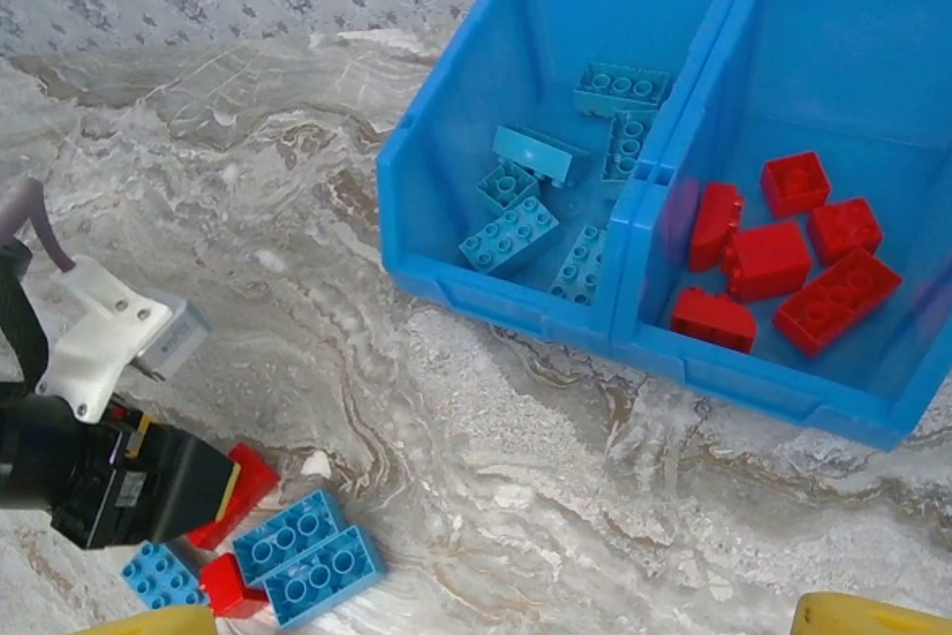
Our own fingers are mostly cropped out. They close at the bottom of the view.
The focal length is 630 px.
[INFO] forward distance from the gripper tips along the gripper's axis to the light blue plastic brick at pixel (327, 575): 21.3 cm
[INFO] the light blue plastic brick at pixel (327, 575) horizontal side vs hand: left
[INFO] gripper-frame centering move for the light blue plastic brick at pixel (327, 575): left 9.8 cm, down 18.0 cm
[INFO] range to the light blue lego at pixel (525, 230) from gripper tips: 36.2 cm
